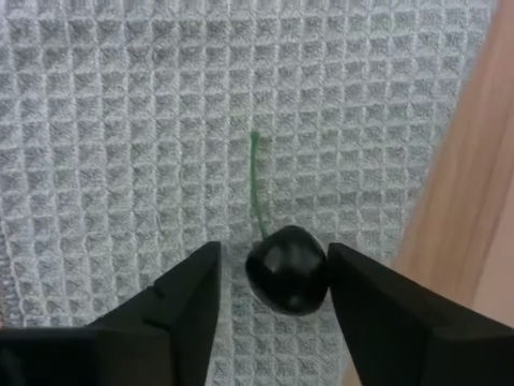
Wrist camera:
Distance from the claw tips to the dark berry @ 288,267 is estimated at 1.1 cm.
